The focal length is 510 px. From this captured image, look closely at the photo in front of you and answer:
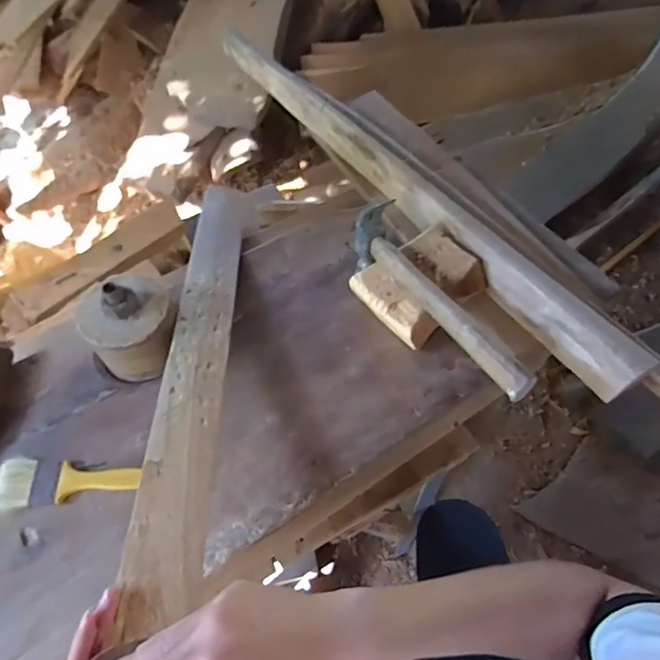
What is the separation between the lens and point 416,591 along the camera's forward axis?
0.35 meters

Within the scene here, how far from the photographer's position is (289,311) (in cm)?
63.0

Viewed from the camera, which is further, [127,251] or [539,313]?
[127,251]

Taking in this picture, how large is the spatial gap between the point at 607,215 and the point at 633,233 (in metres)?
0.14

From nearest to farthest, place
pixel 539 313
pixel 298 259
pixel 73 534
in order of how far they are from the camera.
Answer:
1. pixel 73 534
2. pixel 539 313
3. pixel 298 259

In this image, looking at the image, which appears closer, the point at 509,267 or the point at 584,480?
the point at 509,267

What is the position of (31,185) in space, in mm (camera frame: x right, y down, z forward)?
(-1217, -582, 2130)

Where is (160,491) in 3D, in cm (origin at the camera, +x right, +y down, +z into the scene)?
(-14.7, 14.0, 43.0)

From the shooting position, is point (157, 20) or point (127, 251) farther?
point (157, 20)

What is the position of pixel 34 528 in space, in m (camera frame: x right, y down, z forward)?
(-0.300, 0.203, 0.500)

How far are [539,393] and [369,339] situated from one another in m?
0.92

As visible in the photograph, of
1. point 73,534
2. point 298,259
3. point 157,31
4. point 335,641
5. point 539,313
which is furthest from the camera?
point 157,31

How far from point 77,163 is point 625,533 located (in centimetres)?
216.9

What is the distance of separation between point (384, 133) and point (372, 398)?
442 mm

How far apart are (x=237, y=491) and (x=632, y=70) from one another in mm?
2143

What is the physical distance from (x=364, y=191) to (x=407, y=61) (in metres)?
1.73

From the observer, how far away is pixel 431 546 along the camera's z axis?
2.691 feet

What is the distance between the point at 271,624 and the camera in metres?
0.30

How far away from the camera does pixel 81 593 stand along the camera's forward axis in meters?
0.46

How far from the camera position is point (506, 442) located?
1.29 metres

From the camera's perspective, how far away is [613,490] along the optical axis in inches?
45.84

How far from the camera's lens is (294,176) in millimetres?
1925

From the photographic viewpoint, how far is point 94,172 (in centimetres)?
196.8
